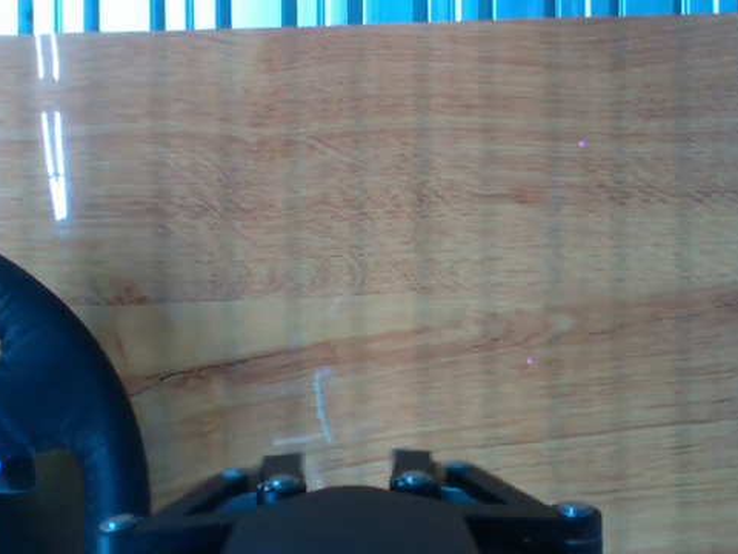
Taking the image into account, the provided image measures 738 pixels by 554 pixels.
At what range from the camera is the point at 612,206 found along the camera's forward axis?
426 millimetres

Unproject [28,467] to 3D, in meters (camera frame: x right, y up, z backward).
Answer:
(-0.156, -0.087, -0.318)

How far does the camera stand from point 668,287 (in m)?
0.427

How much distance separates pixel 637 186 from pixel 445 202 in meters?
0.117

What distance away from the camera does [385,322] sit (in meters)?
0.424

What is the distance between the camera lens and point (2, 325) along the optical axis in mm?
326

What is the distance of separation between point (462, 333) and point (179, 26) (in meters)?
0.254

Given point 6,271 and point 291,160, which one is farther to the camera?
point 291,160

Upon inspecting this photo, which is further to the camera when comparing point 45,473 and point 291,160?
point 291,160

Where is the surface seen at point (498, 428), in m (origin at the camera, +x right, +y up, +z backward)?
(0.079, -0.092, -0.426)

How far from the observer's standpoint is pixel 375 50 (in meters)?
0.423

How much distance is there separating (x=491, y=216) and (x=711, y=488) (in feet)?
0.699

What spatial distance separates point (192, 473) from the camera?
42.2 cm

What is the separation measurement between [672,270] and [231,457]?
0.957 ft

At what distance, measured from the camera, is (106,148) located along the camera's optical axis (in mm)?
418

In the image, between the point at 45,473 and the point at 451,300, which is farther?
the point at 451,300

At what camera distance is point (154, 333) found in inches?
16.57

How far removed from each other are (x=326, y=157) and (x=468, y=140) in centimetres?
8.7

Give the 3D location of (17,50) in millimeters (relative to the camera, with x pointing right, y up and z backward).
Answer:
(-211, 136, -416)

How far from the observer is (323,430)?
1.393 ft

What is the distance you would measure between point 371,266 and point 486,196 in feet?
0.271
